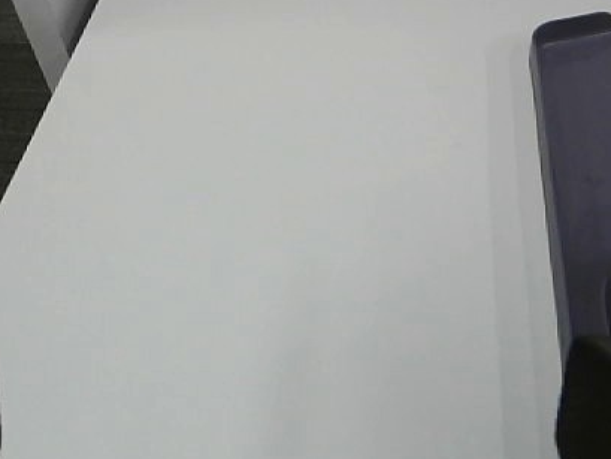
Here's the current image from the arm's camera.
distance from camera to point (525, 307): 40.8 cm
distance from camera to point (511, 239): 43.3 cm
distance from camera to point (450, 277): 42.1 cm
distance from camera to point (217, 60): 53.1 cm
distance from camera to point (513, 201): 45.0 cm
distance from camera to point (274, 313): 41.1 cm
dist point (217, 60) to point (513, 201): 23.2 cm
